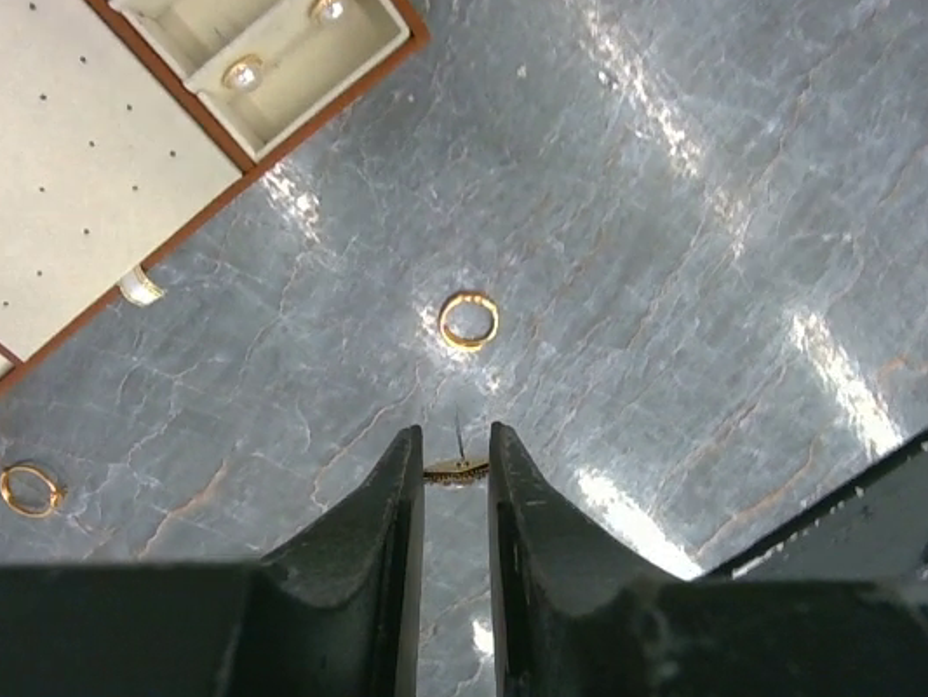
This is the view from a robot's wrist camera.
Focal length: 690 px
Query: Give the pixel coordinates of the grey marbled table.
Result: (733, 190)
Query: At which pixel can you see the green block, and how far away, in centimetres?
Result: no green block visible
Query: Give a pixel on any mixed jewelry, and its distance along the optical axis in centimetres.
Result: (30, 488), 24 cm
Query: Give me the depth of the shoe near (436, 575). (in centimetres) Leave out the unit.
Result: can't see any shoe
